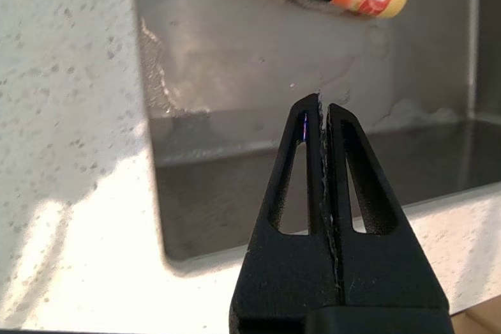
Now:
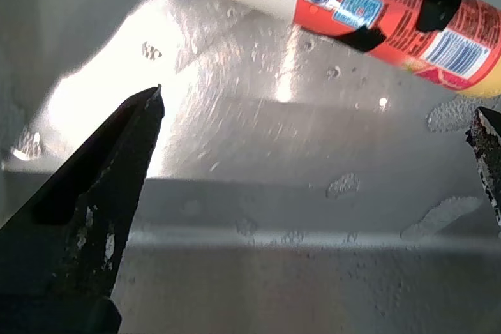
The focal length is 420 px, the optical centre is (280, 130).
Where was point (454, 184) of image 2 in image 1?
[400, 84]
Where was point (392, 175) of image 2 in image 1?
[364, 84]
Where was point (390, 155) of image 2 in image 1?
[359, 71]
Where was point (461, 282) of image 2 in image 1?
[426, 133]
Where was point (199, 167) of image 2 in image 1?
[259, 96]
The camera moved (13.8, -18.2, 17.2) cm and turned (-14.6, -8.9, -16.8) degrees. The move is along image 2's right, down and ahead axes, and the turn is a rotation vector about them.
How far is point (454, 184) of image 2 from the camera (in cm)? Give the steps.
In image 1: (400, 84)
Lens distortion: small
Without the rotation = (400, 84) rotated by (14.6, 8.9, 16.8) degrees = (509, 17)
Parallax in y = 17 − 184 = -167 px
Pixels from centre = 17 − 130 = -113 px
Depth = (focal length × move down − pixels from centre × move ahead) / parallax = (420 × (-18.2) − (-113) × 17.2) / (-167) = (-7644 − (-1943.6)) / (-167) = -5700.4 / (-167) = 34.1 cm
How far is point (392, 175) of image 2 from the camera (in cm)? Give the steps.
In image 1: (364, 84)
Lens distortion: small
Without the rotation = (364, 84) rotated by (14.6, 8.9, 16.8) degrees = (469, 7)
Parallax in y = 7 − 175 = -168 px
Pixels from centre = 7 − 130 = -123 px
Depth = (focal length × move down − pixels from centre × move ahead) / parallax = (420 × (-18.2) − (-123) × 17.2) / (-168) = (-7644 − (-2115.6)) / (-168) = -5528.4 / (-168) = 32.9 cm
